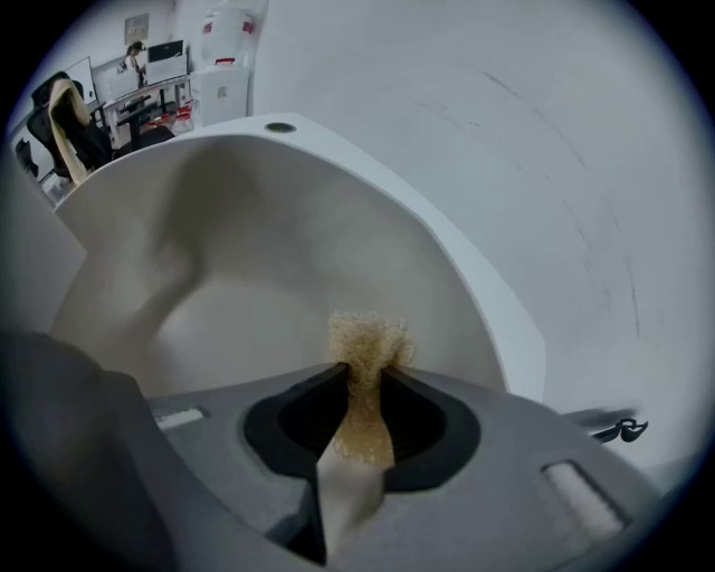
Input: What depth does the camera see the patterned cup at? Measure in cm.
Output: I can't spot any patterned cup.
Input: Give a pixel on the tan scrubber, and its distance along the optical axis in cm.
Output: (370, 335), 12.2 centimeters
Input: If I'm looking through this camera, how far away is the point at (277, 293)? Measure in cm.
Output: Maybe 13.1 centimeters.
